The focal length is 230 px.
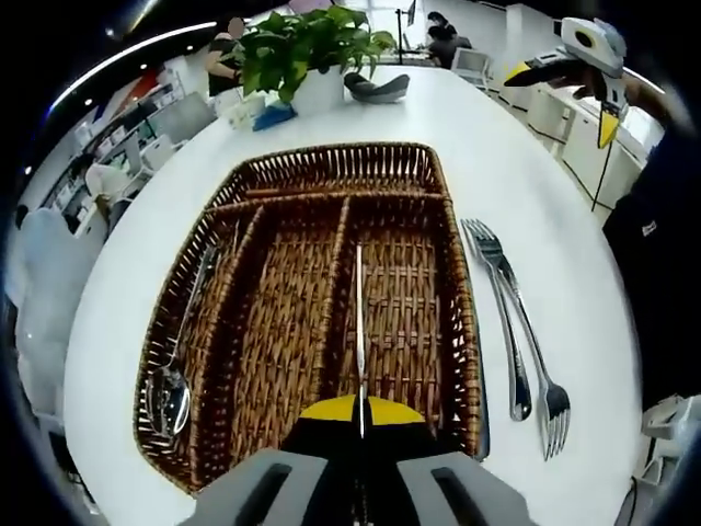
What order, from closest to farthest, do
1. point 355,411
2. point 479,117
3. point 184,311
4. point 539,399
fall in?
point 355,411
point 539,399
point 184,311
point 479,117

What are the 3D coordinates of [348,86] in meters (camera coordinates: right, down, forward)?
(-0.038, -0.499, 0.427)

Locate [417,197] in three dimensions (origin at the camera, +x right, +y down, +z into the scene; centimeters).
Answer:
(4.5, -7.1, 17.9)

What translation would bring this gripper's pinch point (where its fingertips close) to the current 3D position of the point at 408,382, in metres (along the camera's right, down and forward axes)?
(0.033, 0.018, 0.022)

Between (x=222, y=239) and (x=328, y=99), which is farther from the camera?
(x=328, y=99)

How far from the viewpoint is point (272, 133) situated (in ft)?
1.363

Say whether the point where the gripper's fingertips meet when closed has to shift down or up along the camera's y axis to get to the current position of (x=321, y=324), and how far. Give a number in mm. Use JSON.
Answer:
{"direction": "up", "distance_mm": 27}

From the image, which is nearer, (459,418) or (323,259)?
(459,418)

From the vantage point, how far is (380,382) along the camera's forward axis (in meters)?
0.148

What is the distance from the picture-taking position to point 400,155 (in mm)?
235

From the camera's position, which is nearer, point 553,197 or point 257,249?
point 257,249

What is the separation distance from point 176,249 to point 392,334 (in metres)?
0.326

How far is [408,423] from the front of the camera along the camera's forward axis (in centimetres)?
7.6

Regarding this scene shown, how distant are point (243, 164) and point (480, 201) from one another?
305 mm

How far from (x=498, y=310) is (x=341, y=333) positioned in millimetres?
133

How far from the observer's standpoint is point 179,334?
0.160 meters

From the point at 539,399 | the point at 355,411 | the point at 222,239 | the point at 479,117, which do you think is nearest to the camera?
the point at 355,411

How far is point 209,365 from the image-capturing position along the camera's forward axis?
0.130 metres

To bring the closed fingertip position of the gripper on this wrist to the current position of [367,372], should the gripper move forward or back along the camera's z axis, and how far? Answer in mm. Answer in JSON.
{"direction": "forward", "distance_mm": 28}

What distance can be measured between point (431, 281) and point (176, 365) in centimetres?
24.3

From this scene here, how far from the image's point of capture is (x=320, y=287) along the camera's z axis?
0.618 ft

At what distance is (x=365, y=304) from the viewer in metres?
0.179

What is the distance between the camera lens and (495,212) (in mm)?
230

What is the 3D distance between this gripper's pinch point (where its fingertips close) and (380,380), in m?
0.033

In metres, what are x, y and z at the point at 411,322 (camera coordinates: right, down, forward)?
(0.035, 0.029, 0.168)

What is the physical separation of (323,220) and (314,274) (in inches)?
2.13

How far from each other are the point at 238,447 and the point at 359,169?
1.014 ft
